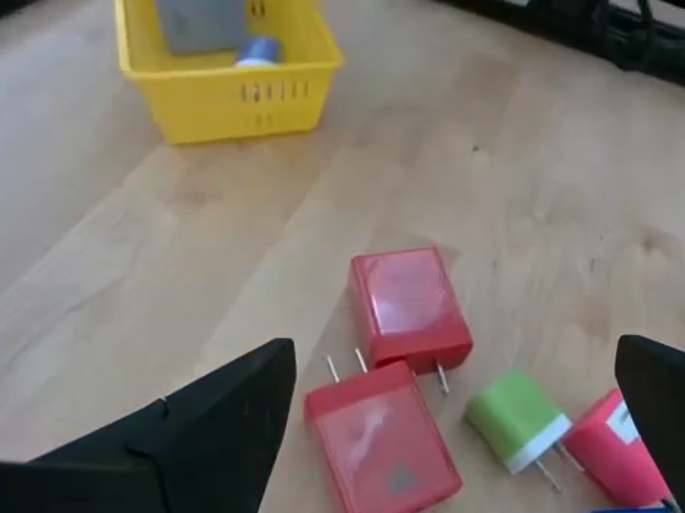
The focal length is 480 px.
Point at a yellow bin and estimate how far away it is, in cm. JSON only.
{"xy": [215, 100], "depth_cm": 26.2}
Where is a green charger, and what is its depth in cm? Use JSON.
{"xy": [518, 419], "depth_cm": 19.3}
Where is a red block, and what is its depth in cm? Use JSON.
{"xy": [413, 331], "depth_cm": 21.0}
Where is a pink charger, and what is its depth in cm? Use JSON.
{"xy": [603, 441], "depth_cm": 19.4}
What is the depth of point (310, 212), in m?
0.274
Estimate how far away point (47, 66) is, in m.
0.305
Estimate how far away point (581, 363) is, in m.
0.246
